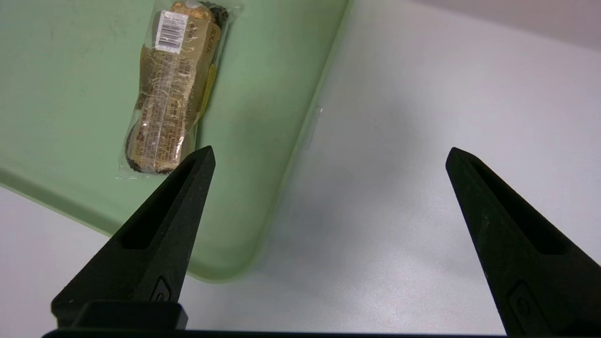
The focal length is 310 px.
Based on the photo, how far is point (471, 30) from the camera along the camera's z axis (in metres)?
0.196

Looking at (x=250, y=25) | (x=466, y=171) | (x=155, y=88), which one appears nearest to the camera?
(x=466, y=171)

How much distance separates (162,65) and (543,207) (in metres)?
0.256

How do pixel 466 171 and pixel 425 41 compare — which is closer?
pixel 466 171

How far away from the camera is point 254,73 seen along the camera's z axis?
21.6 cm

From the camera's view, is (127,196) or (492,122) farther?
(127,196)

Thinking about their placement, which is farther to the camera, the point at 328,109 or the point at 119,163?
the point at 119,163

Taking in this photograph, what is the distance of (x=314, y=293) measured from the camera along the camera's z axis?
210 millimetres

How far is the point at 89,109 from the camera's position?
0.236m

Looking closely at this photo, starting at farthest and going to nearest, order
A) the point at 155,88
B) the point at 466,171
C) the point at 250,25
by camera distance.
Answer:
1. the point at 250,25
2. the point at 155,88
3. the point at 466,171

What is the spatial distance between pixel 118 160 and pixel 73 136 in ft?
0.146

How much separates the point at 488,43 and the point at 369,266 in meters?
0.165

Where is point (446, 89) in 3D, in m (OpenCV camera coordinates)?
(0.093, -0.053, 0.198)

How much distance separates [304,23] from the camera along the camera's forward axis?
0.691 feet

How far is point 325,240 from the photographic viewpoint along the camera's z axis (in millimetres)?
209

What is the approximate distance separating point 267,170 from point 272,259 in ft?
0.208

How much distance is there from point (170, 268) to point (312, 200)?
138mm

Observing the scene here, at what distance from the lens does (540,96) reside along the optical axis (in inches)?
7.46

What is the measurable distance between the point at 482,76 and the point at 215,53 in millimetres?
175

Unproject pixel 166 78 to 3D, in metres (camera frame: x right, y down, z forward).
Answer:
(-0.086, -0.058, 0.192)

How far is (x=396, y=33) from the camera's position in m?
0.202

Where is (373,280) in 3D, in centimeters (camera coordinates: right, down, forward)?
(4.7, 7.3, 20.4)

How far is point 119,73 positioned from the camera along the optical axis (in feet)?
0.761
